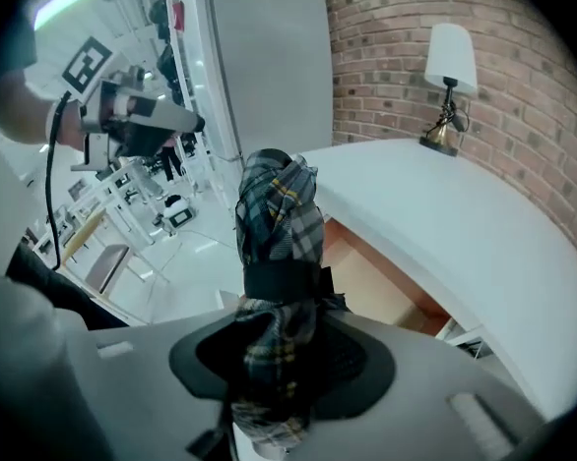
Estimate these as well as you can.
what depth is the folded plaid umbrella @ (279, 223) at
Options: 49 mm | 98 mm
98 mm
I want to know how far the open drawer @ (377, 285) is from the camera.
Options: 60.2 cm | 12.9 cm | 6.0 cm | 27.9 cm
27.9 cm
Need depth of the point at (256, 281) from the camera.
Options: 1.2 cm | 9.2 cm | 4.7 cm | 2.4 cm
9.2 cm
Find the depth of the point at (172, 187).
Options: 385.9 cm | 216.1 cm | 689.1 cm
216.1 cm
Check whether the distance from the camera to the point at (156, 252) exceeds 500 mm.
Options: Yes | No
Yes
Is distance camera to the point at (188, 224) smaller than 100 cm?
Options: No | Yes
No
